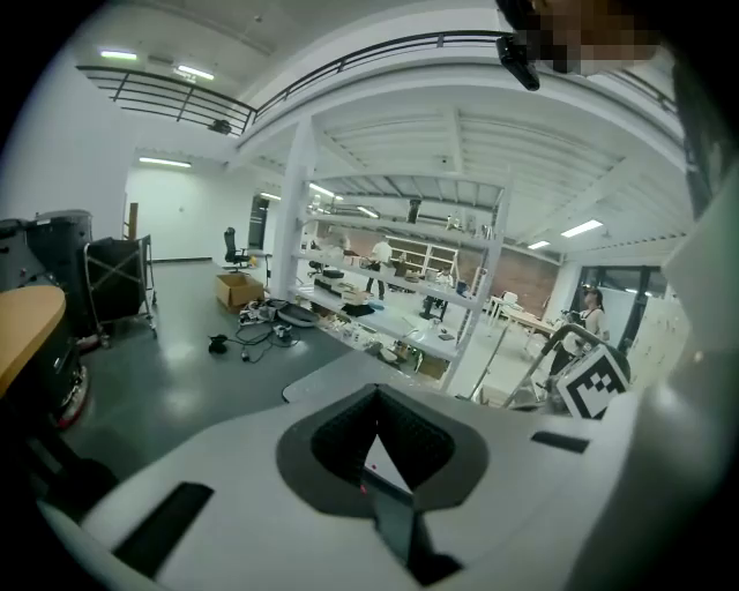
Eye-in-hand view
Straight-line distance, the point at 244,251 to the point at 336,380? (Unit: meters) Answer: Estimated: 4.73 m.
Tell me if the point at 322,212 is nearer to the camera than 4 m. Answer: yes
The point at 224,278 is how far from the camera? (Unit: meters) Answer: Around 1.86 m.
If you measured from the camera, how much farther would the point at 333,272 be than the point at 336,380? (Unit: meters) Answer: Something like 1.16 m.
Is the distance from the camera to the point at 241,246 smaller than the distance from the camera to the point at 255,167? Answer: no
What distance is the point at 244,251 from the camera at? (Unit: meters) Answer: Looks like 3.93 m.
